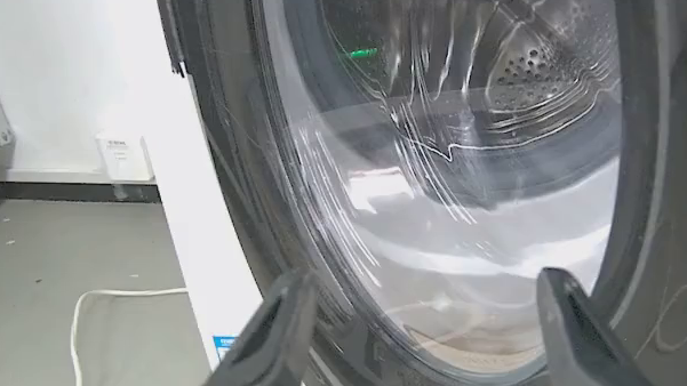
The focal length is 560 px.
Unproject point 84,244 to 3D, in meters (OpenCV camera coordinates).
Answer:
(-0.486, 0.104, 1.141)

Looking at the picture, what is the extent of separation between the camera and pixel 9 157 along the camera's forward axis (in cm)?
129.2

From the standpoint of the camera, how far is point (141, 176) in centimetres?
122.7

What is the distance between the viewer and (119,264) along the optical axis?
106.6 centimetres

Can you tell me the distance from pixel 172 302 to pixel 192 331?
3.64 inches

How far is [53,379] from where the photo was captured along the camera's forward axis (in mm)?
818

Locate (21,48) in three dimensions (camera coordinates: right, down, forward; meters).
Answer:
(-0.592, -0.263, 1.166)

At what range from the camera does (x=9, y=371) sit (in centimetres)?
84.4

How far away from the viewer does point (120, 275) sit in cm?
103.1

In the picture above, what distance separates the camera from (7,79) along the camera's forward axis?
47.35 inches

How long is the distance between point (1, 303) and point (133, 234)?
0.245m

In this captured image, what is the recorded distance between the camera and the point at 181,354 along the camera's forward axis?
2.715 feet

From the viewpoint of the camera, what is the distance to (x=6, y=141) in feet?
4.086

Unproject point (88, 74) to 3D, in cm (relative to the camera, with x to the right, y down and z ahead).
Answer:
(-47.4, -21.7, 116.6)
